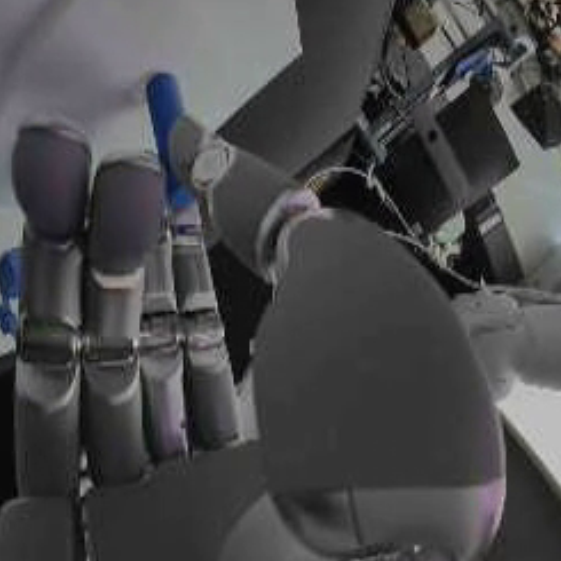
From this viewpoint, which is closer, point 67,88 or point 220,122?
point 67,88

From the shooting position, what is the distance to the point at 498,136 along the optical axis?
0.955 meters

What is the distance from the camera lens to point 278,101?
0.265 m

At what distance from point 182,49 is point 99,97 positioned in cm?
4.3

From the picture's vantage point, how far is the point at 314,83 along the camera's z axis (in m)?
0.282

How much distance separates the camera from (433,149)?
1.049 m

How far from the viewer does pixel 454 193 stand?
1.049 meters

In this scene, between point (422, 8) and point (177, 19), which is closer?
point (177, 19)

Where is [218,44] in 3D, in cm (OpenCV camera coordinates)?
(-3.0, -9.8, 13.9)

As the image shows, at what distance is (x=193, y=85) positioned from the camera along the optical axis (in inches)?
6.06

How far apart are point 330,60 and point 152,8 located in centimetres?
20.7

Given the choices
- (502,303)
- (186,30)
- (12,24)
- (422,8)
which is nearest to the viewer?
(12,24)

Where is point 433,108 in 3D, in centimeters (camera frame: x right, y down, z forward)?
(61.0, -52.3, 106.0)

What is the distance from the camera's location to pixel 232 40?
0.144m

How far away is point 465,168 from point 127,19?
124.0 centimetres

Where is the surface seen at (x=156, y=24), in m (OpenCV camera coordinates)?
(-0.047, -0.083, 0.100)

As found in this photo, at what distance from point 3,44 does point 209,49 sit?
10.0 centimetres

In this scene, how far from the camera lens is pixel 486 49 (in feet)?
2.970

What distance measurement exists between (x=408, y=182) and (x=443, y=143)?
188mm

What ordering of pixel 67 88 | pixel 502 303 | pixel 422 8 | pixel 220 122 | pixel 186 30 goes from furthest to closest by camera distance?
pixel 422 8, pixel 502 303, pixel 220 122, pixel 186 30, pixel 67 88

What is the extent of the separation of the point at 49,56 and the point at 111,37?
0.024 meters

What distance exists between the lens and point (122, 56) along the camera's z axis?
0.327 ft

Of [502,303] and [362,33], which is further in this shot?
[502,303]
